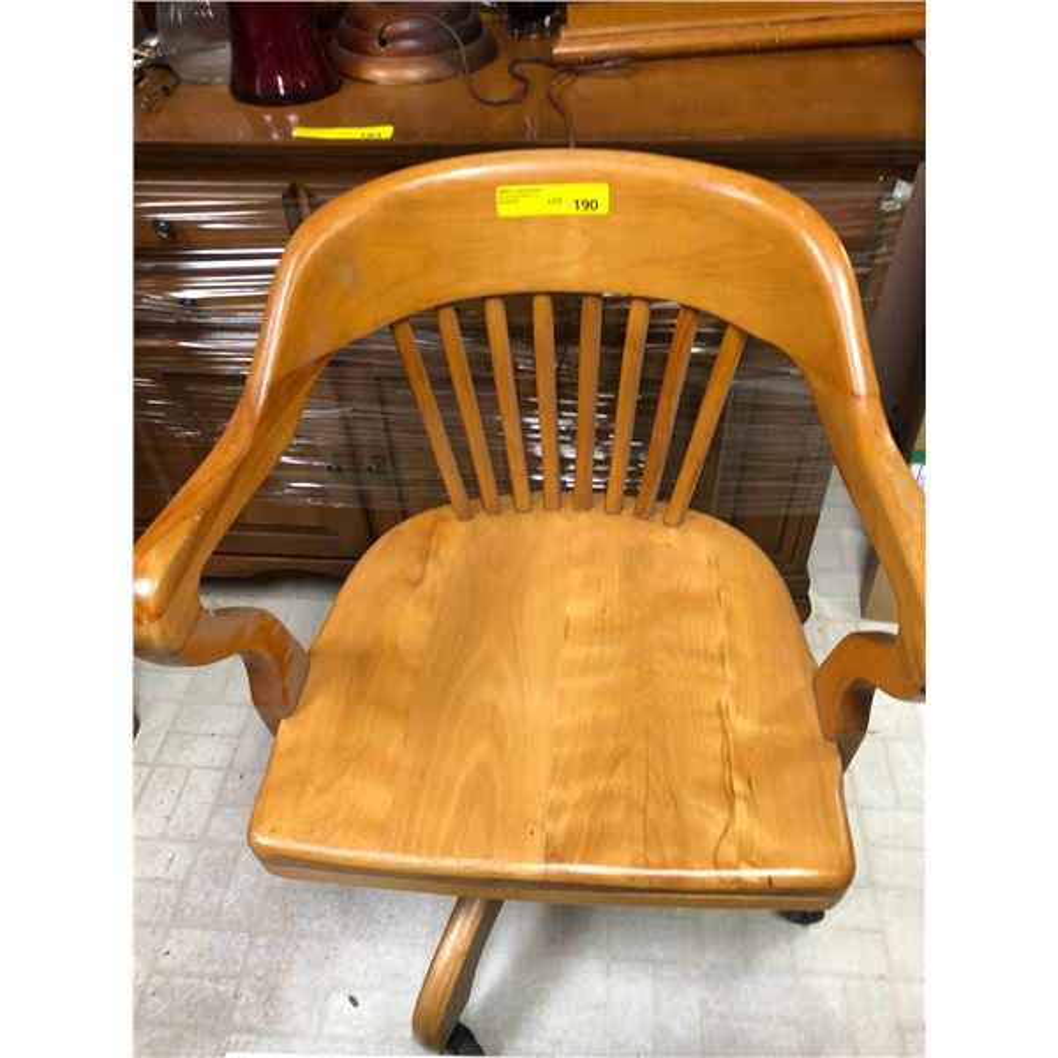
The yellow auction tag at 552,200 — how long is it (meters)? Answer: 0.102
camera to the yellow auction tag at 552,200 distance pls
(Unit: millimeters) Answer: 1110
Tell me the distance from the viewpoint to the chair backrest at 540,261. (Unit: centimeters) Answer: 114.7
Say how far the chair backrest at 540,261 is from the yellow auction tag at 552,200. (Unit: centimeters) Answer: 6.1
